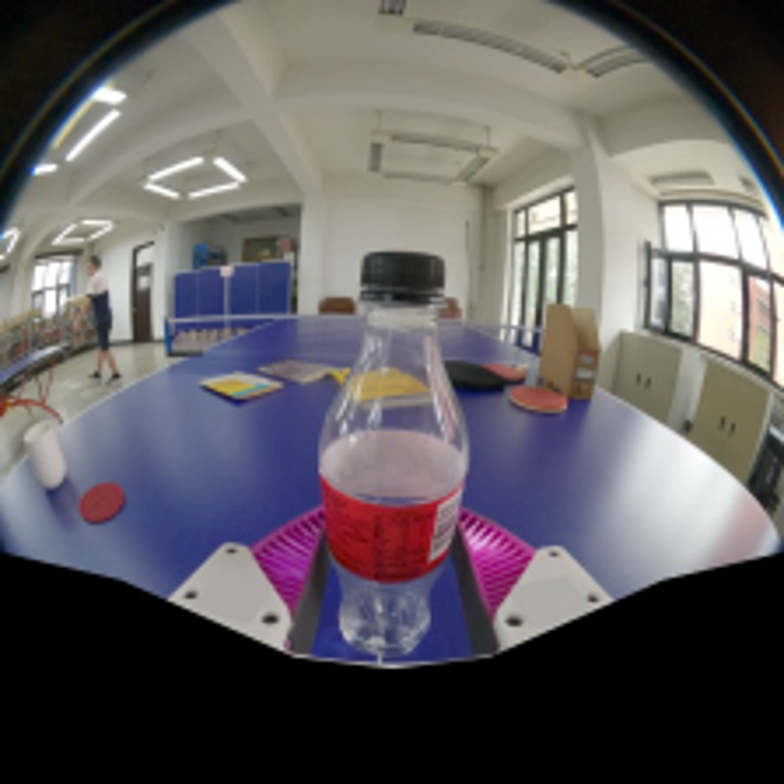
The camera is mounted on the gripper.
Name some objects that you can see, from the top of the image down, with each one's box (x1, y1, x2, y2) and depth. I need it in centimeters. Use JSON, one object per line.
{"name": "blue partition panel", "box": [256, 262, 290, 312], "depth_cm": 558.4}
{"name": "blue partition panel", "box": [228, 262, 259, 315], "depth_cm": 552.4}
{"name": "blue partition panel", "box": [196, 270, 224, 315], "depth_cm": 545.5}
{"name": "blue partition panel", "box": [175, 273, 200, 318], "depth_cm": 549.0}
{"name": "brown chair", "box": [318, 298, 357, 315], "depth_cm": 579.5}
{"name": "cardboard file holder", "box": [539, 304, 602, 399], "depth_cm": 76.1}
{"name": "colorful book", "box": [259, 360, 350, 385], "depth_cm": 82.8}
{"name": "colorful book", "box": [350, 368, 430, 406], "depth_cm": 11.8}
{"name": "colorful book", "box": [200, 371, 284, 399], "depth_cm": 68.9}
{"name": "red round coaster", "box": [508, 385, 567, 413], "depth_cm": 69.4}

